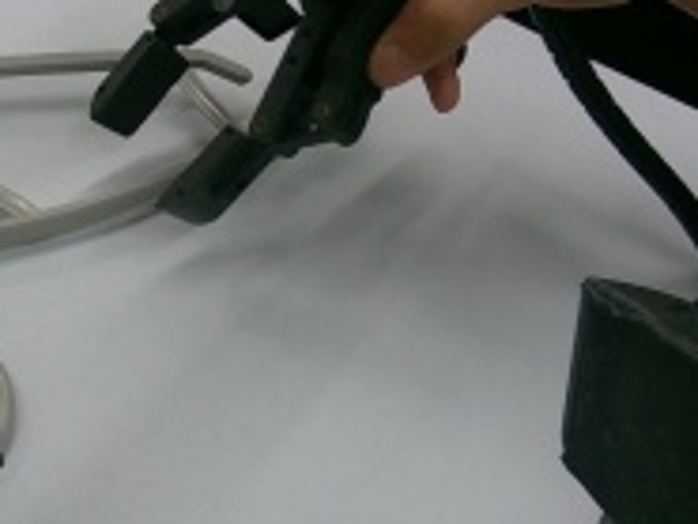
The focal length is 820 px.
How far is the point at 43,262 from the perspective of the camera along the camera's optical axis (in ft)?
0.92

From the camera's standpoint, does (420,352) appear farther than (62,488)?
Yes

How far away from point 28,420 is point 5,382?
14mm

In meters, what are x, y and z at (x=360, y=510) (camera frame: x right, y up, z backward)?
(0.003, -0.077, -0.254)

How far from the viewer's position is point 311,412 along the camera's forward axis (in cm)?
27.5

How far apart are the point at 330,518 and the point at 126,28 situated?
0.913ft

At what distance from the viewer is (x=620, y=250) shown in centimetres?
40.8

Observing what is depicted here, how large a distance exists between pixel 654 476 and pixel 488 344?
9.38 inches

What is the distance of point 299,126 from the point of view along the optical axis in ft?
0.89

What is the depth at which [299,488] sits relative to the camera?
0.25m

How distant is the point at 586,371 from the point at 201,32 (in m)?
0.23

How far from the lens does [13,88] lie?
0.34m

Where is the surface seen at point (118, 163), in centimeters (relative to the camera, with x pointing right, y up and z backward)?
(-9.6, 4.1, -33.3)

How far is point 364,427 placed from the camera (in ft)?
0.91

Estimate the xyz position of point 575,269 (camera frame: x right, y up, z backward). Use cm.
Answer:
(9.9, -0.4, -38.5)

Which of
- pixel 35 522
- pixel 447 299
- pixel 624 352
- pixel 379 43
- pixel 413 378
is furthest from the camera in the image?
pixel 447 299

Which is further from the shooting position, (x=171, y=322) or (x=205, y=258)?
(x=205, y=258)

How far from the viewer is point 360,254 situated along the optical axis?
34.3 centimetres

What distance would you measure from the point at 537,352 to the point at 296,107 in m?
0.14

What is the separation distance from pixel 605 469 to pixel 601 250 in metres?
0.32

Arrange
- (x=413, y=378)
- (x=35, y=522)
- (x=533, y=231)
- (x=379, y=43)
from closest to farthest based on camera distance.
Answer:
1. (x=35, y=522)
2. (x=379, y=43)
3. (x=413, y=378)
4. (x=533, y=231)

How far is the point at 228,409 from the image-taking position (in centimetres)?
26.4

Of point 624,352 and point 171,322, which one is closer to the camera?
point 624,352
